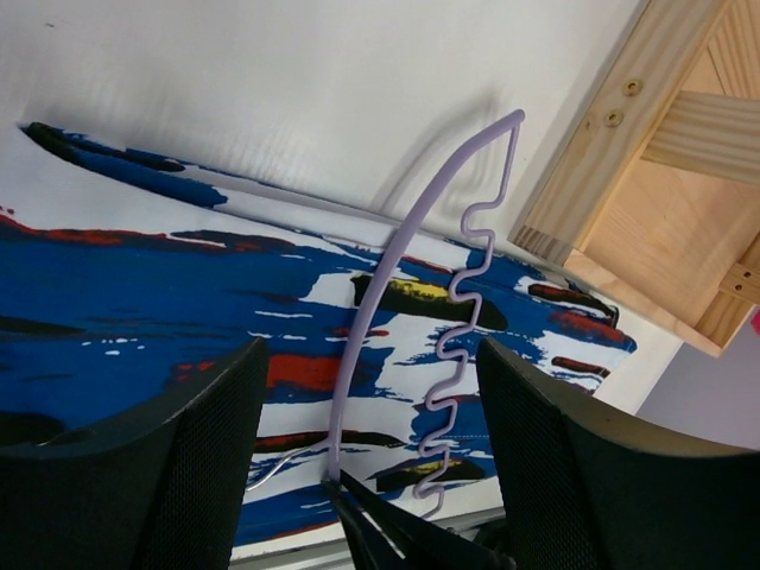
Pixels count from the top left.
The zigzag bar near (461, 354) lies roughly 21.5 cm from the fingertips.
